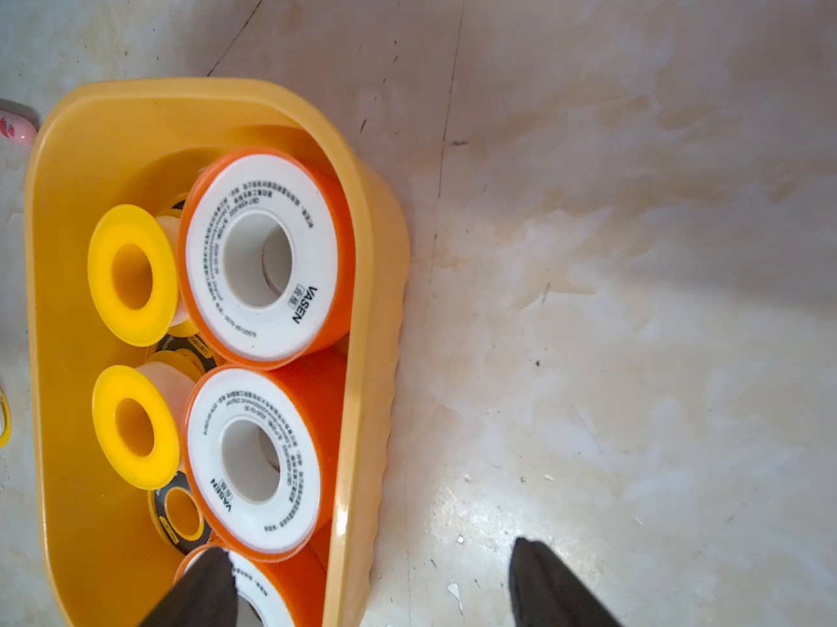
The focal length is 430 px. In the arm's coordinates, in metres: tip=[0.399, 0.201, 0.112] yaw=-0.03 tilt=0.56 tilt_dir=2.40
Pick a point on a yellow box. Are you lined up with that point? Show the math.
Yellow box: pixel (128, 141)
Spot straight below the gripper: (476, 431)
Error right in the picture ≈ -0.143 m
Error up in the picture ≈ 0.114 m
Picture right, in the arm's axes = (cos(yaw), sin(yaw)) = (cos(-0.03), sin(-0.03)) = (1.000, -0.030)
Picture up, in the arm's axes = (-sin(yaw), cos(yaw)) = (0.030, 1.000)
Move = error right × picture right + error up × picture up = -0.143 × (1.000, -0.030) + 0.114 × (0.030, 1.000) = (-0.140, 0.118) m
Target = tip + move = (0.399, 0.201) + (-0.140, 0.118) = (0.259, 0.319) m
Distance to move = √((-0.140)² + 0.118²) = 0.183 m
Lined up (within 0.02 m)? 0.183 ≥ 0.02, so no
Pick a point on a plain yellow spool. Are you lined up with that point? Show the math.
Plain yellow spool: pixel (132, 254)
Spot straight below the gripper: (476, 431)
Error right in the picture ≈ -0.151 m
Error up in the picture ≈ 0.068 m
Picture right, in the arm's axes = (cos(yaw), sin(yaw)) = (cos(-0.03), sin(-0.03)) = (1.000, -0.030)
Picture up, in the arm's axes = (-sin(yaw), cos(yaw)) = (0.030, 1.000)
Move = error right × picture right + error up × picture up = -0.151 × (1.000, -0.030) + 0.068 × (0.030, 1.000) = (-0.149, 0.073) m
Target = tip + move = (0.399, 0.201) + (-0.149, 0.073) = (0.250, 0.274) m
Distance to move = √((-0.149)² + 0.073²) = 0.166 m
Lined up (within 0.02 m)? 0.166 ≥ 0.02, so no
